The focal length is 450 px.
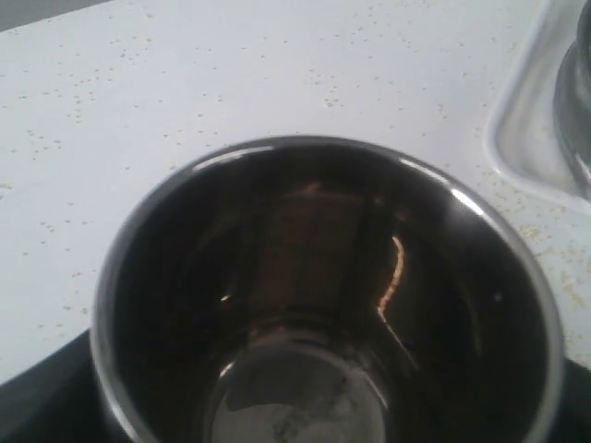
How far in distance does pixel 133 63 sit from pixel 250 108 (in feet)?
0.311

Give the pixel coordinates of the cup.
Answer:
(323, 305)

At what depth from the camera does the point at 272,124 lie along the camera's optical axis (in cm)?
28.4

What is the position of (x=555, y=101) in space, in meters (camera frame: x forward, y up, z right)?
(0.247, 0.054, 0.141)

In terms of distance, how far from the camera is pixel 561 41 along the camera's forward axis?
290 millimetres

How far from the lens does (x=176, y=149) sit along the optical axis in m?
0.280

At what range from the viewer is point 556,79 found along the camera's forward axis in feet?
0.833

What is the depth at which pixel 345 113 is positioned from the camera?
0.284 metres

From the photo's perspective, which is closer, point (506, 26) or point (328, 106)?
point (328, 106)

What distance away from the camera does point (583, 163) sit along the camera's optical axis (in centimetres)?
22.3

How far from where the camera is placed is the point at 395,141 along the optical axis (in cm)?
27.1

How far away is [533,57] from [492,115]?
0.057m

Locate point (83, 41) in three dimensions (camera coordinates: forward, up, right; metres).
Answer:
(0.331, 0.115, -0.152)

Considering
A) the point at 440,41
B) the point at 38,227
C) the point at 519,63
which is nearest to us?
the point at 38,227

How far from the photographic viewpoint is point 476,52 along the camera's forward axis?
30.0cm

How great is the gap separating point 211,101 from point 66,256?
0.126 metres

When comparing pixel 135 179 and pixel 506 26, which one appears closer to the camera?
pixel 135 179

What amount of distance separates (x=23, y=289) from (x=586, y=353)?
0.278m
